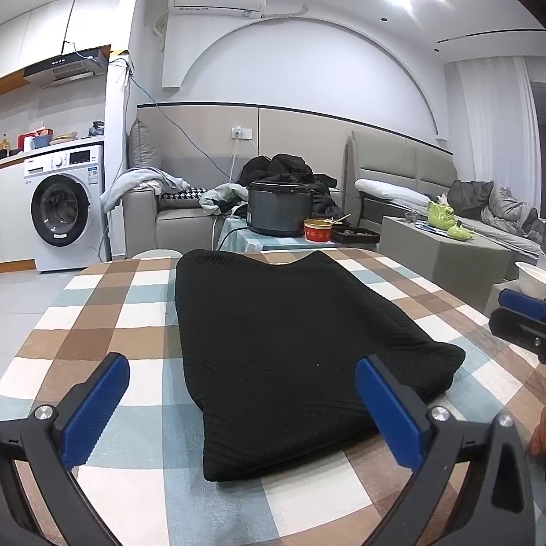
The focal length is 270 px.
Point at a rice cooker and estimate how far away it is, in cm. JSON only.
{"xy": [279, 207], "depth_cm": 126.6}
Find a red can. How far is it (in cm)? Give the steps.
Pixel: (317, 230)
Edge pixels: (303, 229), (331, 231)
Size in pixels = sqrt((331 - 303)^2 + (231 - 229)^2) = 28 px
True size ≈ 13.0 cm
Distance from the camera = focal length * true size / size in pixels = 270 * 13.0 / 28 = 125.4 cm
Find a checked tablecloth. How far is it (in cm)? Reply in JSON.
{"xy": [108, 316], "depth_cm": 37.5}
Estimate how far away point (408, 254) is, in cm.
97.6
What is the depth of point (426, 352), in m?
0.25
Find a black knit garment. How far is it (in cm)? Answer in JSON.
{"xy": [293, 335], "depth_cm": 32.0}
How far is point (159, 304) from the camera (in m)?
0.41
